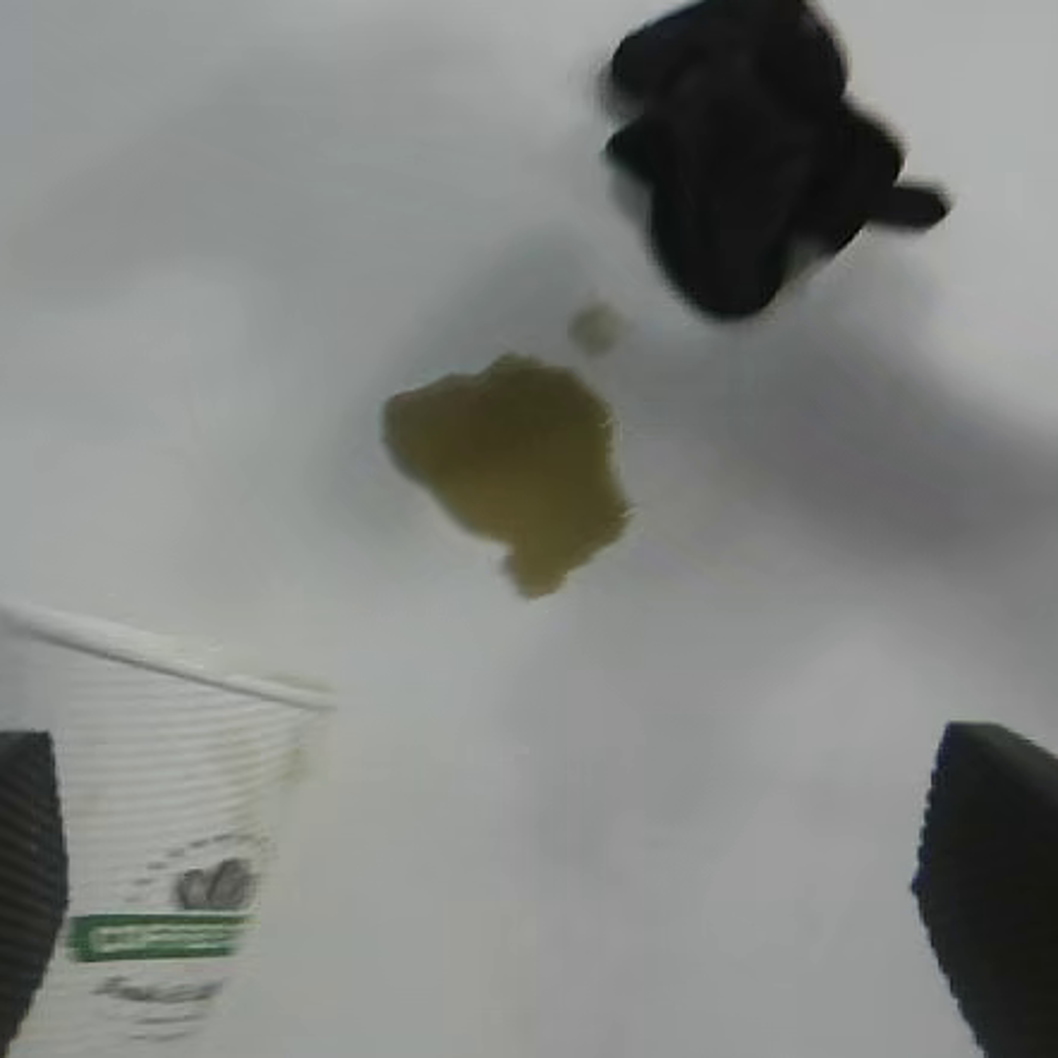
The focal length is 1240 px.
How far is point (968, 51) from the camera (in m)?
0.41
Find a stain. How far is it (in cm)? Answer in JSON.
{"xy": [508, 446], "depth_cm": 36.6}
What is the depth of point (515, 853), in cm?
35.8
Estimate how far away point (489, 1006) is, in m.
0.35
